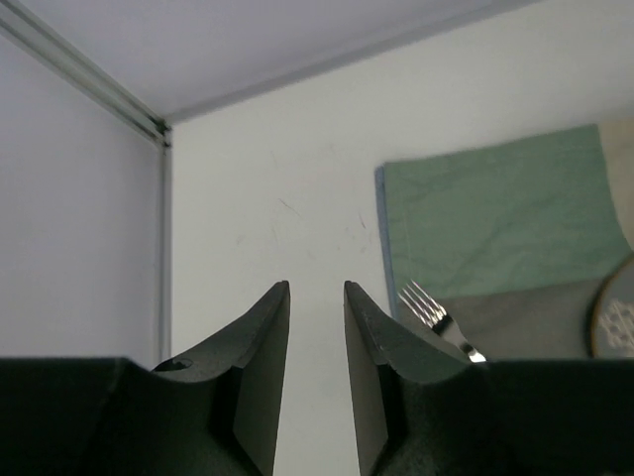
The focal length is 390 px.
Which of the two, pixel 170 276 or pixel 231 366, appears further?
pixel 170 276

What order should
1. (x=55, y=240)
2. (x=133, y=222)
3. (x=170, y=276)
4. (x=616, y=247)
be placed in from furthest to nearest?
1. (x=133, y=222)
2. (x=170, y=276)
3. (x=55, y=240)
4. (x=616, y=247)

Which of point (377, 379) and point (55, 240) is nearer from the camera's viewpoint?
point (377, 379)

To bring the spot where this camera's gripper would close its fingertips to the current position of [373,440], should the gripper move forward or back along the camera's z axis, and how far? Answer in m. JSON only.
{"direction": "back", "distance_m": 0.081}

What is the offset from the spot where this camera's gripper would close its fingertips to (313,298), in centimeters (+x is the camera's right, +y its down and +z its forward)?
(-0.5, 4.5, 29.0)

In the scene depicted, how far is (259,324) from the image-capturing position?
0.097 m

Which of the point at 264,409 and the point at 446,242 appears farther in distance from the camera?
the point at 446,242

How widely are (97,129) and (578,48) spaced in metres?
0.599

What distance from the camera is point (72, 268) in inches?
17.67

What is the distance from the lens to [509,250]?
38.2cm

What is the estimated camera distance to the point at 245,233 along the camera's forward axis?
0.494m

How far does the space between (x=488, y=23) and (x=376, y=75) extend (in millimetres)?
145

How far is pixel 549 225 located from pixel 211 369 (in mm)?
395

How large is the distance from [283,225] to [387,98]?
204 millimetres

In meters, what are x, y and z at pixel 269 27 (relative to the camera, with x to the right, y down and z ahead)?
(-0.062, -0.273, 0.487)

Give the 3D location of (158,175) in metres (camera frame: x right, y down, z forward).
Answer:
(-0.249, -0.108, 0.603)

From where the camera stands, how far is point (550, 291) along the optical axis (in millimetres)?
357

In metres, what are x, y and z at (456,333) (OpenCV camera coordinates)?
(0.133, 0.087, 0.375)

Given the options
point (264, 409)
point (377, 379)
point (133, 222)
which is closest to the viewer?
point (377, 379)

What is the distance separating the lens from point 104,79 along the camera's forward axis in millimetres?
526

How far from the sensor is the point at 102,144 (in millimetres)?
529

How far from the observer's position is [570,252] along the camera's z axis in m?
0.363

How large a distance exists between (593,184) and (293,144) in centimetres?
33.7

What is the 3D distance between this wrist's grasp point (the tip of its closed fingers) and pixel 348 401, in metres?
0.288

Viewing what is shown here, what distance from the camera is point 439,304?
0.389 m

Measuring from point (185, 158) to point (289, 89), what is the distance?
0.588 feet

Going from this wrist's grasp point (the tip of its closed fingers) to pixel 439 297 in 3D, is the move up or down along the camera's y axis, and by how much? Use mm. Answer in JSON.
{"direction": "down", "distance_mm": 37}
